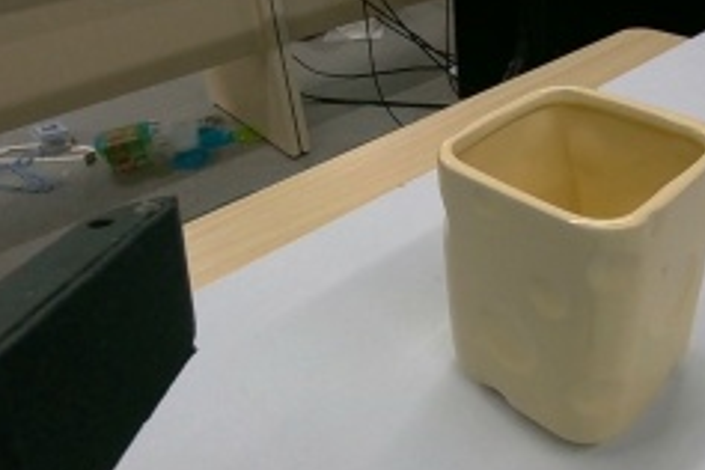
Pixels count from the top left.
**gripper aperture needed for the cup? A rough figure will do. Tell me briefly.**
Approximately 9cm.

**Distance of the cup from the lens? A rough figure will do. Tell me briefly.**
Maybe 19cm.

